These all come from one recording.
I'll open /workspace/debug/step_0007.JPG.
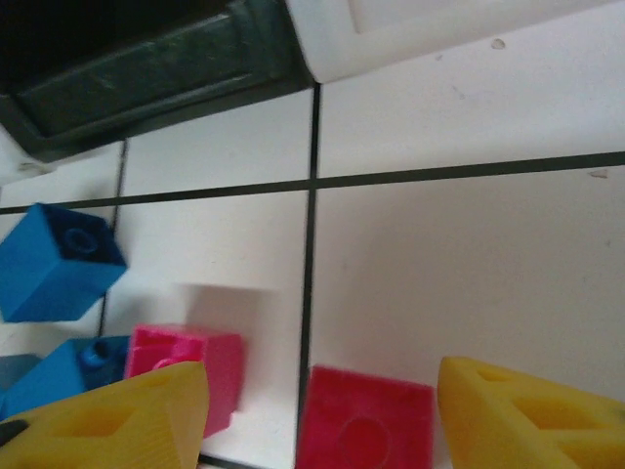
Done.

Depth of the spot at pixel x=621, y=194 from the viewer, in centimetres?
10.2 centimetres
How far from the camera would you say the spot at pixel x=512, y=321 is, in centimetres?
10.7 centimetres
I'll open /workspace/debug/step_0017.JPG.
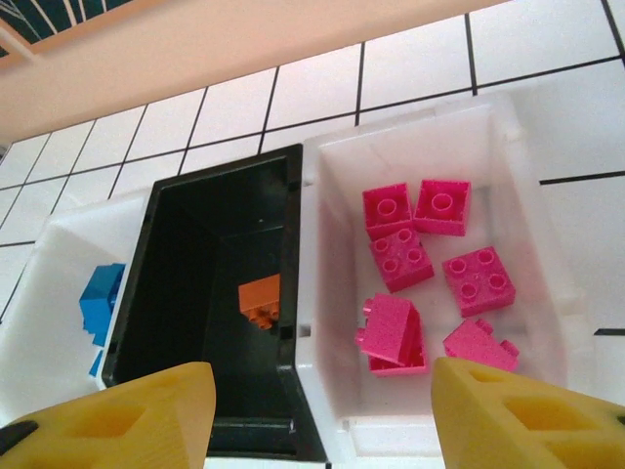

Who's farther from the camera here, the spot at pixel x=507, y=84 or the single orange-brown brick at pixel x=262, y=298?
the spot at pixel x=507, y=84
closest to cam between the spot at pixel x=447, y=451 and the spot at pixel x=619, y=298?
the spot at pixel x=447, y=451
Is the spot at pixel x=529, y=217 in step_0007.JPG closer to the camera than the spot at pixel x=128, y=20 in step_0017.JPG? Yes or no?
yes
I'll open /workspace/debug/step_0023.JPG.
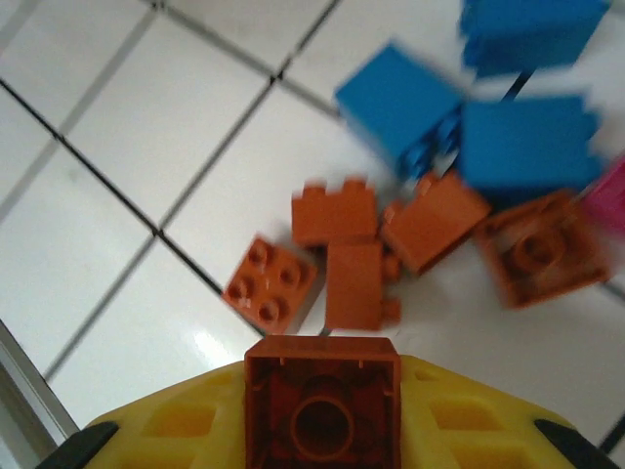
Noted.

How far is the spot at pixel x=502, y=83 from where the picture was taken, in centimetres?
16.4 centimetres
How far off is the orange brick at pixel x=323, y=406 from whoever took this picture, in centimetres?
8.1 centimetres
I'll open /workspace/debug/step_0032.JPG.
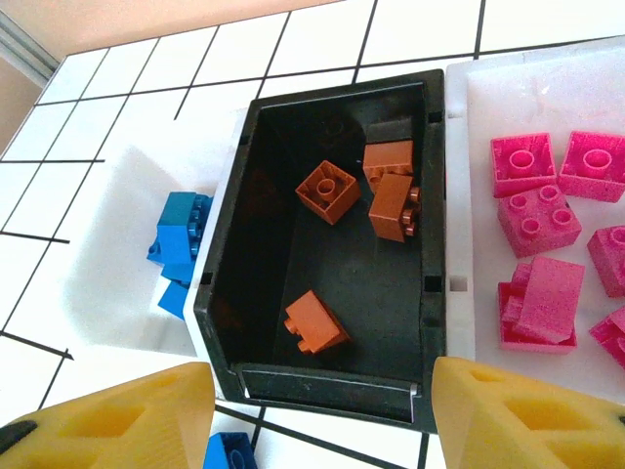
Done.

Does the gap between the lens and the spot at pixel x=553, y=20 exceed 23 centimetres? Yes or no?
yes
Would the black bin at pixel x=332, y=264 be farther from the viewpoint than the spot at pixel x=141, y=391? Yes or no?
yes
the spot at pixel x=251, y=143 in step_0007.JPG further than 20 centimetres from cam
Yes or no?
no
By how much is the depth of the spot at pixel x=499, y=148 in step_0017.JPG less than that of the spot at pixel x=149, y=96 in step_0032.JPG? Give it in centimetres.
25.1 centimetres
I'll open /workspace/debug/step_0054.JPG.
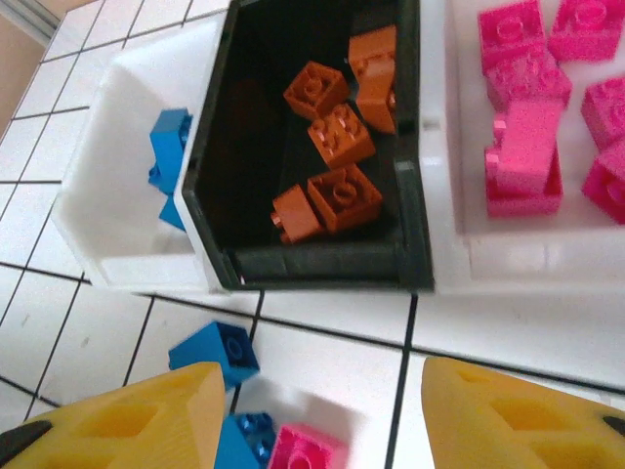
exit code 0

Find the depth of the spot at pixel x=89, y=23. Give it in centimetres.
54.7 centimetres
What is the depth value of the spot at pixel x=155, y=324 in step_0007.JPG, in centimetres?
15.8 centimetres
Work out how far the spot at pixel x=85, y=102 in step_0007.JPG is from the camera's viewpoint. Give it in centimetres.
13.2 centimetres
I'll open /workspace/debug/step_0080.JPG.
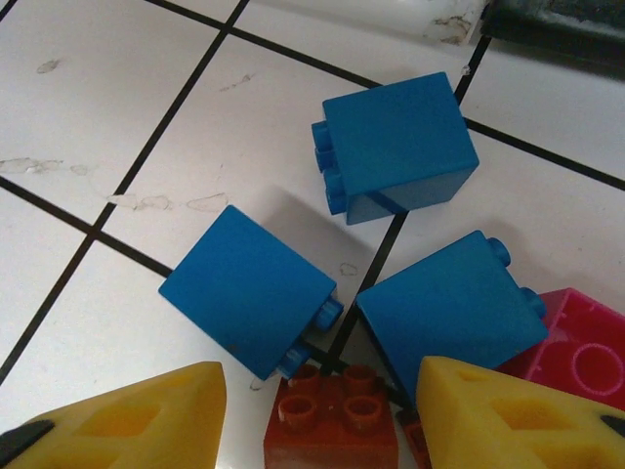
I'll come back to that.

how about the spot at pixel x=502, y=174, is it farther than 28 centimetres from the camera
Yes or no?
no
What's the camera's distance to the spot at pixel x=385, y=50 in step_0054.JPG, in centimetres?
23.5 centimetres
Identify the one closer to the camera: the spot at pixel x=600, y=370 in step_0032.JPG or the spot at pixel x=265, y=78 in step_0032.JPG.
the spot at pixel x=600, y=370 in step_0032.JPG
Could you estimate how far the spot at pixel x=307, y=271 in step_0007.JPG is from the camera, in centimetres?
13.5 centimetres
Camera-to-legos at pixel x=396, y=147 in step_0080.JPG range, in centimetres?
11.0 centimetres
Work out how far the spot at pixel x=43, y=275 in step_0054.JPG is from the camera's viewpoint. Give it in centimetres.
37.7 centimetres
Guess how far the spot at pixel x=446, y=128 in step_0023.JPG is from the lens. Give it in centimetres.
13.9 centimetres
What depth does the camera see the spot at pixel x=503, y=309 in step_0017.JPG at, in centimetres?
22.7 centimetres
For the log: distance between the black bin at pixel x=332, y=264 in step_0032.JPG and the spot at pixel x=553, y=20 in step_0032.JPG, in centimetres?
25.1 centimetres
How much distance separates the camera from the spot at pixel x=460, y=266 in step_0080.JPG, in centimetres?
10.1 centimetres
